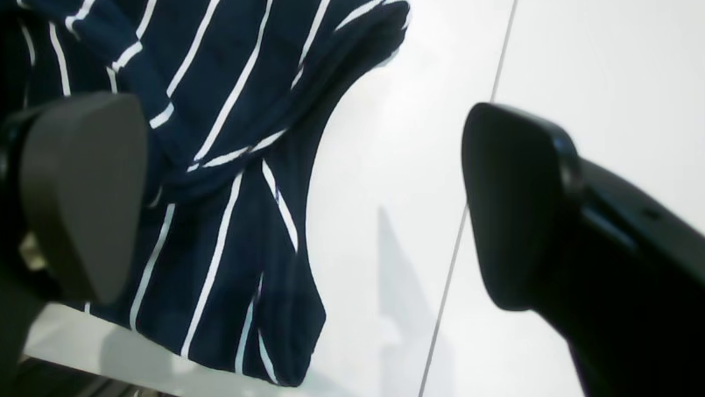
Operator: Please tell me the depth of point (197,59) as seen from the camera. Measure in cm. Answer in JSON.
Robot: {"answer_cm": 20.7}
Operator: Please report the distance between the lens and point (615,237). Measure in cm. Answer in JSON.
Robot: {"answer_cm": 6.8}
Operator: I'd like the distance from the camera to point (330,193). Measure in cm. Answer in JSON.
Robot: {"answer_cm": 22.4}
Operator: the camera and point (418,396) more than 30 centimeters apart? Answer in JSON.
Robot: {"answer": false}
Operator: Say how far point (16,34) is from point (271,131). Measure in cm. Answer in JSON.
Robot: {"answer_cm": 13.1}
